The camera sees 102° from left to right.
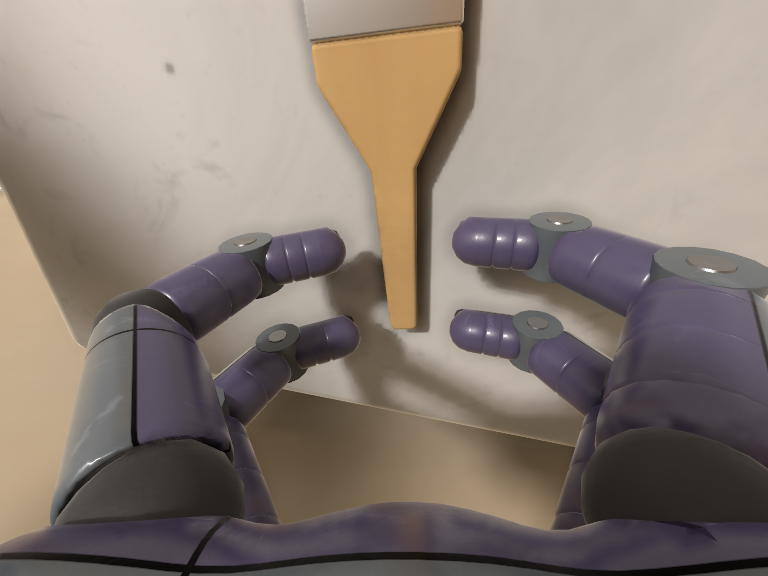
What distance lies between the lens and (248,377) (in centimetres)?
11.7

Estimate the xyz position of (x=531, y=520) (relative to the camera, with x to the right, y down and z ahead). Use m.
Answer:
(0.120, 0.189, 0.252)

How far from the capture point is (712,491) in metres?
0.03

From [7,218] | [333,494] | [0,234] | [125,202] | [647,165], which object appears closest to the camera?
[647,165]

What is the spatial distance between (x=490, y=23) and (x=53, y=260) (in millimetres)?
244

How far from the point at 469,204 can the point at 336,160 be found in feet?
0.20

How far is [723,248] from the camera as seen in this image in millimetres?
137

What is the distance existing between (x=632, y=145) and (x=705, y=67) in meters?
0.03

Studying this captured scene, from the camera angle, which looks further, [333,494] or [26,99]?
[333,494]

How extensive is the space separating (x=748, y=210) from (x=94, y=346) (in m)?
0.23

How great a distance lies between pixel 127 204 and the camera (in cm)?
15.2

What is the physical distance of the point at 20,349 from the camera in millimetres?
297

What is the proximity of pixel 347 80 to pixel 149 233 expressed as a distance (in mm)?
128

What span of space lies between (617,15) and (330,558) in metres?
0.16

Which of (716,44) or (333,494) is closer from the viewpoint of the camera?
(716,44)

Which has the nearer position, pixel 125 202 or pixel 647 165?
pixel 647 165

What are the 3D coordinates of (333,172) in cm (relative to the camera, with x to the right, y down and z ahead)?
(-2.2, -5.0, 13.5)

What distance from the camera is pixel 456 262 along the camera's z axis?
0.499 ft

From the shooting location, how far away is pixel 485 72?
112 mm

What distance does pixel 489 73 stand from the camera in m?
0.11

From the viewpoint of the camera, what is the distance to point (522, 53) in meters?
0.11

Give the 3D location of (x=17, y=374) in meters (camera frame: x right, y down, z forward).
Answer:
(-0.326, 0.077, 0.276)

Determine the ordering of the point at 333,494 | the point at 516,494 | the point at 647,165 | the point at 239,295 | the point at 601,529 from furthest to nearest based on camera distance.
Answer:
the point at 516,494
the point at 333,494
the point at 647,165
the point at 239,295
the point at 601,529
